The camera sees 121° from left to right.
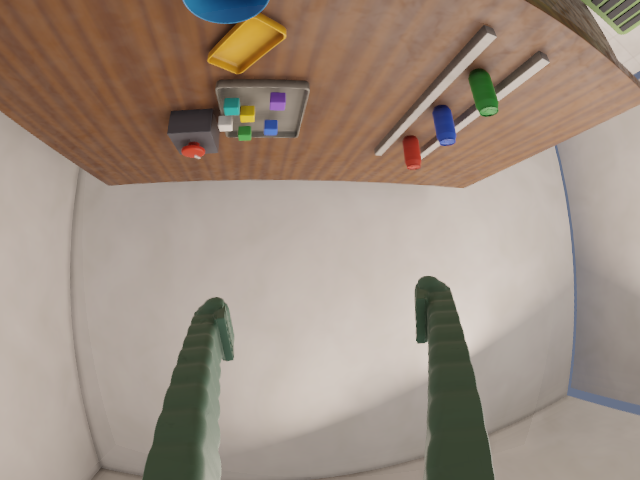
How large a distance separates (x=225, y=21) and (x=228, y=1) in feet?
0.126

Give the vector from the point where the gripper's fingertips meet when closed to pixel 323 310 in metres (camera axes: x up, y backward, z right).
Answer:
(-0.248, -1.054, 0.013)

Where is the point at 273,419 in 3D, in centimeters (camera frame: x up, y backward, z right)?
(-80.2, -117.8, -20.8)

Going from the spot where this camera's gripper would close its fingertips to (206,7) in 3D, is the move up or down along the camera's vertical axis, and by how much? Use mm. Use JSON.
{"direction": "up", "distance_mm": 337}

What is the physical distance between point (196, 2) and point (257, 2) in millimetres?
74

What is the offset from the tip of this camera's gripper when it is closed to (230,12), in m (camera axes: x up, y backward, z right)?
(0.335, -0.059, -0.112)

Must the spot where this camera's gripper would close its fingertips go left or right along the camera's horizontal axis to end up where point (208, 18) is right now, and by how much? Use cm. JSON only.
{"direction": "left", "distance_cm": 13.4}

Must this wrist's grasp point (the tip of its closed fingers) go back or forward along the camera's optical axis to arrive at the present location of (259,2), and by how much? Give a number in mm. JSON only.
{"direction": "forward", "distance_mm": 48}

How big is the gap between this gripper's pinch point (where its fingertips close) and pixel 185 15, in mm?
437

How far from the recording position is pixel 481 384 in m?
1.377

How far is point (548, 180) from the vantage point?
165.4 cm

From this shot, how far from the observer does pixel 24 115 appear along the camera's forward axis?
0.424 metres

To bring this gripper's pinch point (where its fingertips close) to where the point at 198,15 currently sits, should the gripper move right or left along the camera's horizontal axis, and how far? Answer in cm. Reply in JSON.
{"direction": "left", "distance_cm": 14.4}

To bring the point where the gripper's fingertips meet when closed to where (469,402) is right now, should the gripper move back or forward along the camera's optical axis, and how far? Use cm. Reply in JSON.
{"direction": "back", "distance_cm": 14.9}

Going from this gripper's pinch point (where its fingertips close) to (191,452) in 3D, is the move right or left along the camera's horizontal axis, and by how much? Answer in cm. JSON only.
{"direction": "left", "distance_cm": 4.0}

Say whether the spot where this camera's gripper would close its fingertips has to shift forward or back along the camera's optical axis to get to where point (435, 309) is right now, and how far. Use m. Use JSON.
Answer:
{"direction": "back", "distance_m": 0.060}

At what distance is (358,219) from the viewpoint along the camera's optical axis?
1359mm

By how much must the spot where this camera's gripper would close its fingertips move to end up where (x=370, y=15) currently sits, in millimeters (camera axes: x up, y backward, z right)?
(385, -127, 72)

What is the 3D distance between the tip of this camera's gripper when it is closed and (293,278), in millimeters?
1060

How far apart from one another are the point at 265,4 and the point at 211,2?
0.079m
